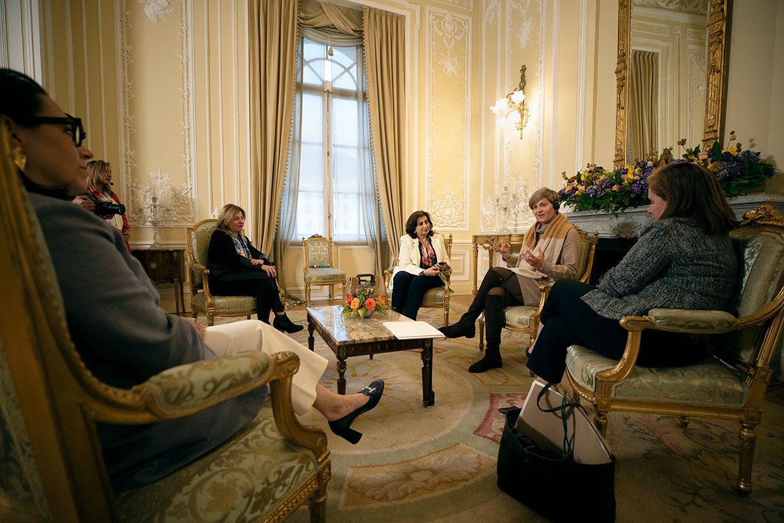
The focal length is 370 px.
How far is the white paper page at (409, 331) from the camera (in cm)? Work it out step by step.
Edges: (382, 323), (444, 336)
True size: about 34.3 cm
Apparent size = sqrt((444 - 382)^2 + (336 - 323)^2) = 63 px
Distance = focal length * true size / apparent size = 370 * 34.3 / 63 = 201.4 cm
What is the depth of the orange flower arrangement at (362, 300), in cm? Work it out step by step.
Edges: (341, 307), (389, 307)
True size: about 30.1 cm
Apparent size = 389 - 341 = 48 px
Distance = focal length * true size / apparent size = 370 * 30.1 / 48 = 232.0 cm
